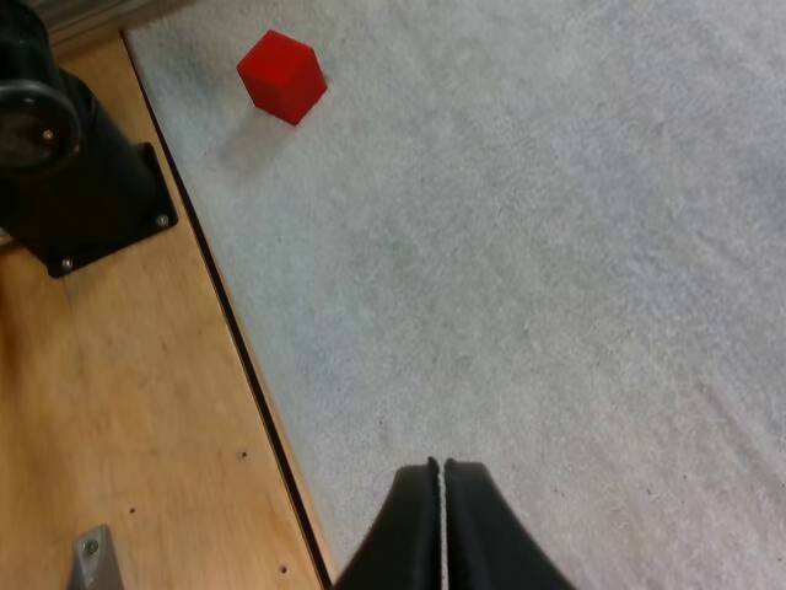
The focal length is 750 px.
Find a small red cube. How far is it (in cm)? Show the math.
Location: (283, 76)
Opposite edges: (256, 106), (309, 47)
Apparent size = sqrt((309 - 256)^2 + (106 - 47)^2) = 79 px
True size ≈ 5.8 cm
Distance from the camera = focal length * true size / apparent size = 750 * 5.8 / 79 = 55.1 cm
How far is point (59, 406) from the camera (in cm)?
46.5
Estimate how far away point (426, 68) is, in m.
0.546
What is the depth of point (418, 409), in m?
0.429
